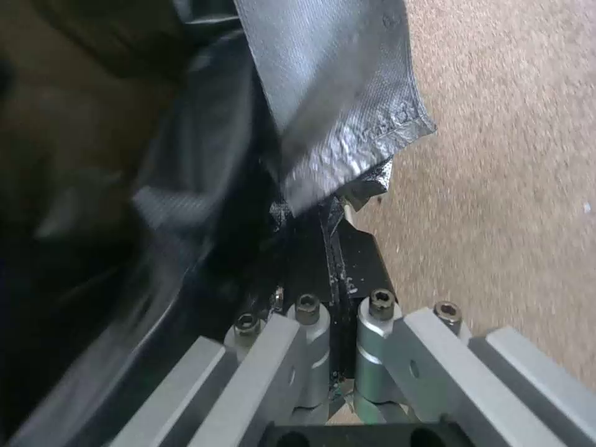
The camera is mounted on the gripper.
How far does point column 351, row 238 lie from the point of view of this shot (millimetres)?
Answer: 121 millimetres
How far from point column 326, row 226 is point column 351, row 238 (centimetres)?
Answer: 1.1 centimetres
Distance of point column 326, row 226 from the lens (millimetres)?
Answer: 124 millimetres
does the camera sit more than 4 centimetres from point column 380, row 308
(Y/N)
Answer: Y
